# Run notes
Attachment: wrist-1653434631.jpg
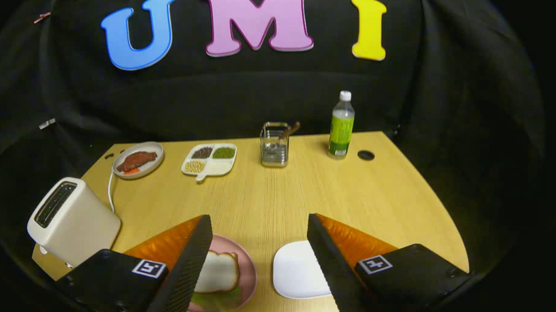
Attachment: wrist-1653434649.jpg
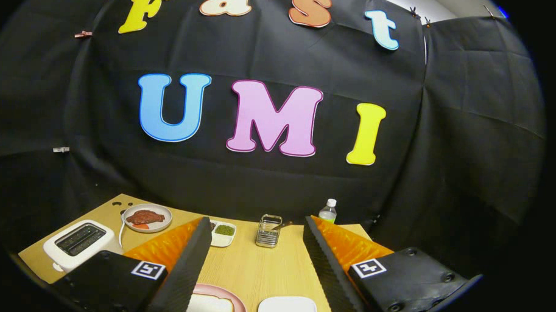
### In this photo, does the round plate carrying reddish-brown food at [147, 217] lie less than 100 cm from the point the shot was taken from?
Yes

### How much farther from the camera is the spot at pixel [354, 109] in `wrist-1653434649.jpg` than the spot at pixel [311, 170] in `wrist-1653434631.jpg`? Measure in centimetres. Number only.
21.0

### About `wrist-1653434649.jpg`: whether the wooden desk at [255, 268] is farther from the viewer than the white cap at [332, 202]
No

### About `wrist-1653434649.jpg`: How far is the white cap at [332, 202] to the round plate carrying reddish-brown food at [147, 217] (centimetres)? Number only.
66.5

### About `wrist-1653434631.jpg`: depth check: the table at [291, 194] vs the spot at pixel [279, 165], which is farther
spot at pixel [279, 165]

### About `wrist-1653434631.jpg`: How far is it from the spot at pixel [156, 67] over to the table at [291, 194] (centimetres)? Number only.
63.1

